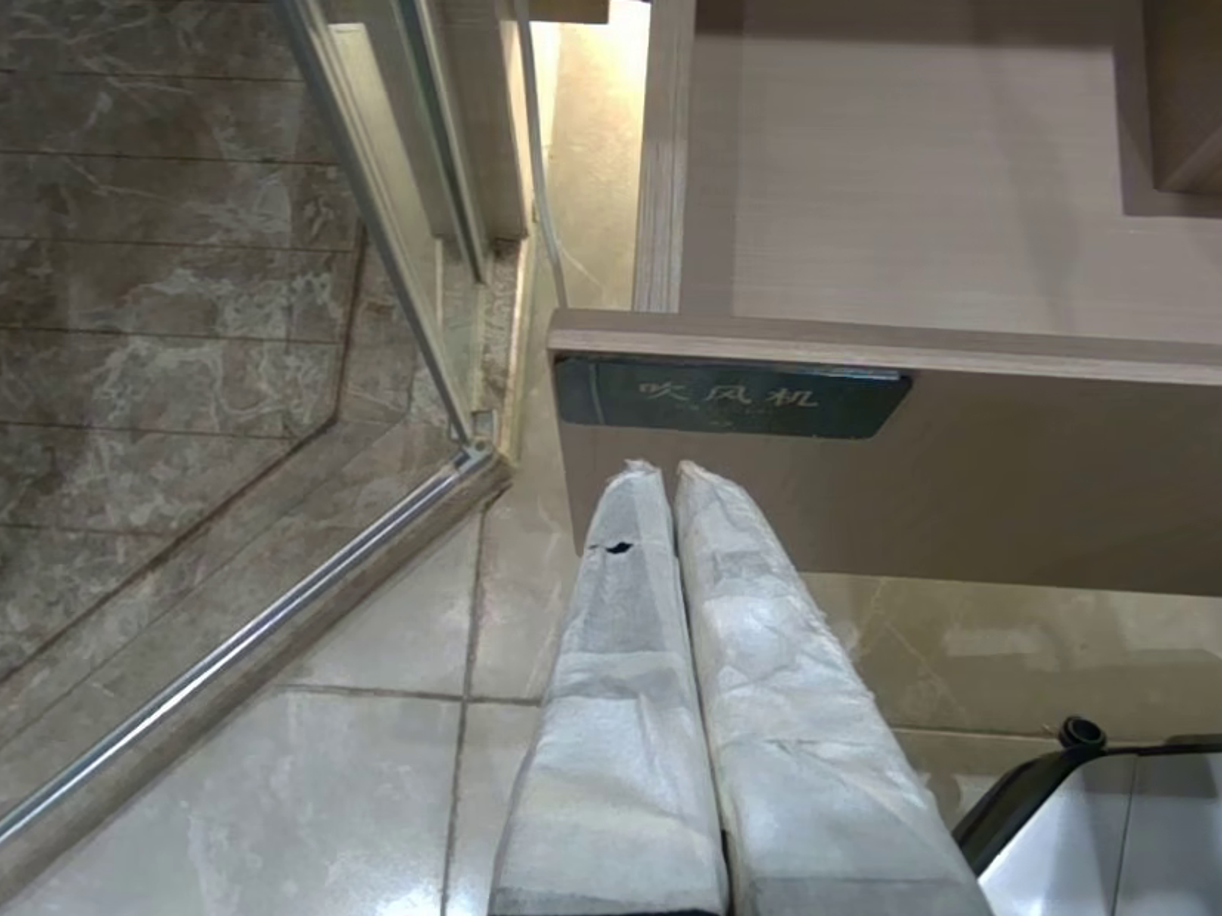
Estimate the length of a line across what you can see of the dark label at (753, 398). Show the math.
Actual span ≈ 9.1 cm
Endpoints: (554, 387), (897, 406)
Span in the image = sqrt((897 - 554)^2 + (406 - 387)^2) = 344 px
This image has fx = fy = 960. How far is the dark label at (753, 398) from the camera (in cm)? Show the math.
Distance = focal length * actual span / span in the image = 960 * 9.1 / 344 = 25.4 cm
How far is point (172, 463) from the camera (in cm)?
63.3
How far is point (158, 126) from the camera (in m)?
0.704
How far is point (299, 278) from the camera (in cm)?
67.5
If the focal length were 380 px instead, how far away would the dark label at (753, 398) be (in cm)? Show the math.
Distance = focal length * actual span / span in the image = 380 * 9.1 / 344 = 10.1 cm
